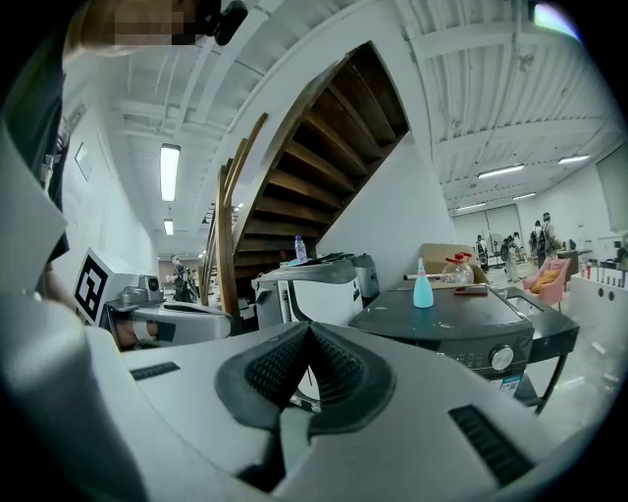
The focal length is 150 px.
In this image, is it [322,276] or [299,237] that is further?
[299,237]

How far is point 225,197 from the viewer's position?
1.458 m

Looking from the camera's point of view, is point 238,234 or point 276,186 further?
point 238,234

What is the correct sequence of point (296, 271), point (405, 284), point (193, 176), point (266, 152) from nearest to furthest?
point (296, 271) → point (266, 152) → point (405, 284) → point (193, 176)

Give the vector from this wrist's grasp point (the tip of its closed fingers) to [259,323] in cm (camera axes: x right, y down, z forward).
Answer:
(-38.3, 47.5, 86.8)

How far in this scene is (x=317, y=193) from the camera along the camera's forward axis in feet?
5.197

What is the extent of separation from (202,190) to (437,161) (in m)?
3.956

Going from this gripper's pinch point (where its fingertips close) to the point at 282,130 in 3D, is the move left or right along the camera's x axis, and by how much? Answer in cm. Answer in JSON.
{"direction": "left", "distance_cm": 22.6}

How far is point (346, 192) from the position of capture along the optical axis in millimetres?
1854

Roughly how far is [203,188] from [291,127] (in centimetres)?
203.9

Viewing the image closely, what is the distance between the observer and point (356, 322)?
1.715 feet

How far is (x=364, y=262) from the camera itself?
145.0cm

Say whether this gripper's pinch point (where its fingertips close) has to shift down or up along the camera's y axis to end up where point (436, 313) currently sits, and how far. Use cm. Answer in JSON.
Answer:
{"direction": "down", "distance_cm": 18.0}

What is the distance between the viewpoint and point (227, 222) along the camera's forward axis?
1.493 meters

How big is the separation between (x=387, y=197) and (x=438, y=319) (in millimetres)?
1646

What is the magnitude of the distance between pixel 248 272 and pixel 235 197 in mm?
1140

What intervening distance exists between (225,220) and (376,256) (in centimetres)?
183.2

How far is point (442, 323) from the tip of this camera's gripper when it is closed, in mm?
514

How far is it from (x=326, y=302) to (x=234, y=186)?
1.420 m

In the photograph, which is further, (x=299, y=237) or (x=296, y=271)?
(x=299, y=237)

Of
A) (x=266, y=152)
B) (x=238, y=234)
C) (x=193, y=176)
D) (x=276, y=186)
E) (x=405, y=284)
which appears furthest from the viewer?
(x=193, y=176)

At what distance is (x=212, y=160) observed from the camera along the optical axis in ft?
5.237

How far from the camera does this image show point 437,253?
129.6cm

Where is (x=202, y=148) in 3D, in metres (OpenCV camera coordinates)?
(-1.354, -1.235, 1.355)

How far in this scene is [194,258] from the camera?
5017 millimetres

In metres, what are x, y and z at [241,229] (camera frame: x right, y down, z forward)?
(-0.689, -0.190, 1.341)

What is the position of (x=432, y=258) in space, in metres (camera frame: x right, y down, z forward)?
(1.211, 0.089, 1.291)
